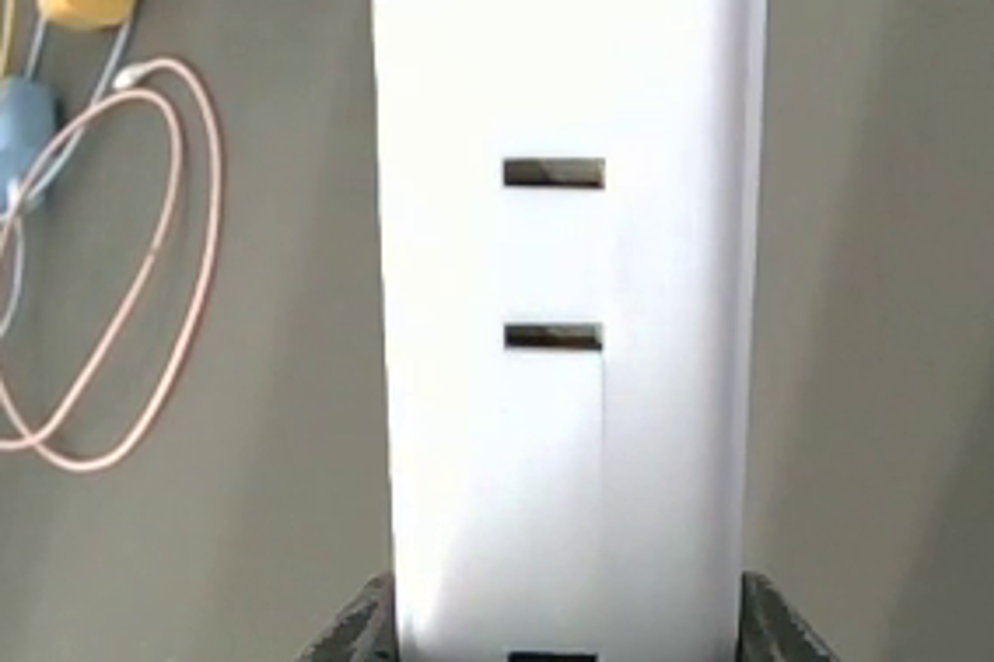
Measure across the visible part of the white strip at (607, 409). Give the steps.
True size ≈ 2.8 cm
Edges: (393, 409), (743, 409)
Apparent size = 743 − 393 = 350 px
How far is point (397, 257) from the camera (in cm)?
10.5
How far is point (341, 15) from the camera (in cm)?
43.4
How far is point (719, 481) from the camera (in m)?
0.11
